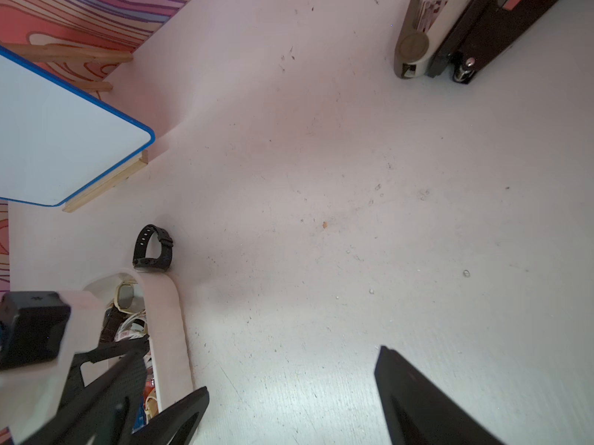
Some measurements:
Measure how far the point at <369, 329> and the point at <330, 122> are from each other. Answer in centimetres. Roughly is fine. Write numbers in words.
Twenty-one centimetres
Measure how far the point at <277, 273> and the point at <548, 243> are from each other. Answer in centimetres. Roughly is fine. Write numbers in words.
Twenty-four centimetres
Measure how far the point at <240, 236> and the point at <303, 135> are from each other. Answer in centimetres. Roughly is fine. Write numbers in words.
Fourteen centimetres
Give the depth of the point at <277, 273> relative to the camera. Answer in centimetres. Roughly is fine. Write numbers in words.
Thirty centimetres
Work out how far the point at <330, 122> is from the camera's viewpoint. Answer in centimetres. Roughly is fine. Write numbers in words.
Twenty-nine centimetres
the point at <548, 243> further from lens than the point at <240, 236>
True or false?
False
